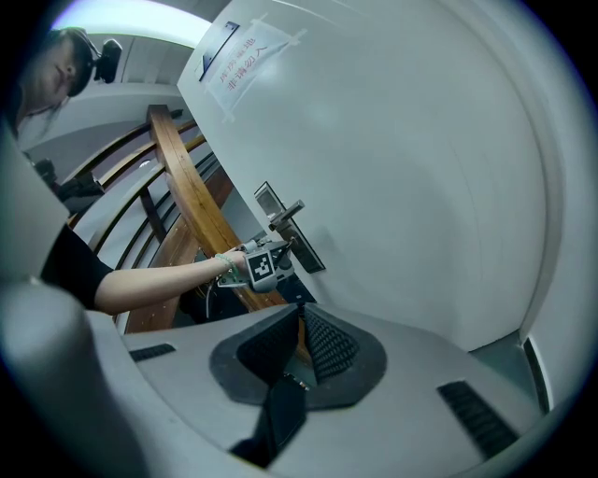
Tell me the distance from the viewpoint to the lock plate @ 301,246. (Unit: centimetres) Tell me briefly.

45.7 cm from the camera.

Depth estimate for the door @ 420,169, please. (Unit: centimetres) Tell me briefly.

Somewhere near 23.6 cm.

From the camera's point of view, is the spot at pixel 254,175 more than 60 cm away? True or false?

false

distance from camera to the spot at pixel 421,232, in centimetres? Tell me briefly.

Approximately 28.8 cm.

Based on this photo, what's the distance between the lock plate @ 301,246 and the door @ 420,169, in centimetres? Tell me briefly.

Around 38.5 cm, point to point.

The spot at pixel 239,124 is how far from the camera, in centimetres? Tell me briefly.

It's roughly 36.3 cm from the lens.

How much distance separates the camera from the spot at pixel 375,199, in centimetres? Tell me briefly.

That's 31.1 cm.

